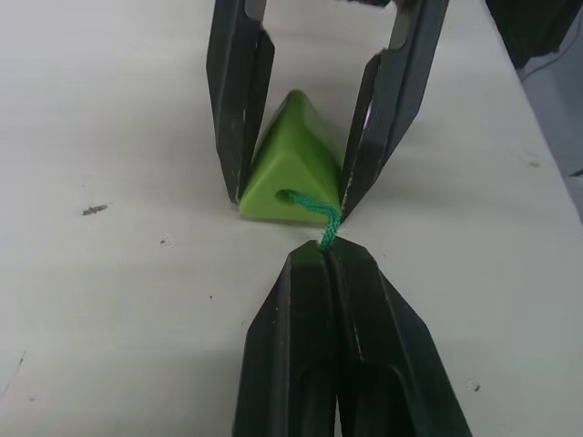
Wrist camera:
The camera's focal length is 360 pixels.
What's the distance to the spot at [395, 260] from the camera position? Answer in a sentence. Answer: I'd estimate 105 millimeters.
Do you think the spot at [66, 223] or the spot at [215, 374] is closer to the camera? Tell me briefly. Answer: The spot at [215, 374], it seems.
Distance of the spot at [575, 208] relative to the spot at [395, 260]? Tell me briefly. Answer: Looks like 72 millimeters.
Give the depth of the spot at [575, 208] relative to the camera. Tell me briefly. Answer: Estimated at 123 millimeters.
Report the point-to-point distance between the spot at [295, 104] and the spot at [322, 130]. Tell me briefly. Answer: Estimated: 12 millimeters.
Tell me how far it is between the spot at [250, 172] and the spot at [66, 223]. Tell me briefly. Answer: Looks like 56 millimeters.
